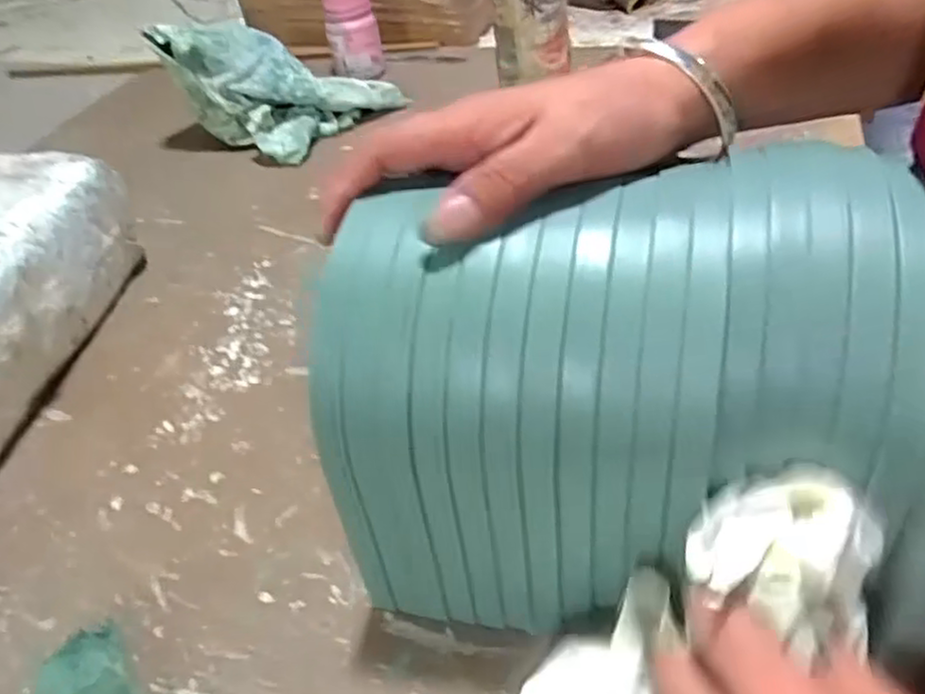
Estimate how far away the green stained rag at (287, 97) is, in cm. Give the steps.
Edge pixels: (142, 32), (360, 122)
True span: about 23.6 cm
Apparent span = sqrt((360 - 142)^2 + (122 - 32)^2) = 236 px
Focal length: about 720 px
Depth = focal length * true span / apparent span = 720 * 23.6 / 236 = 72.0 cm
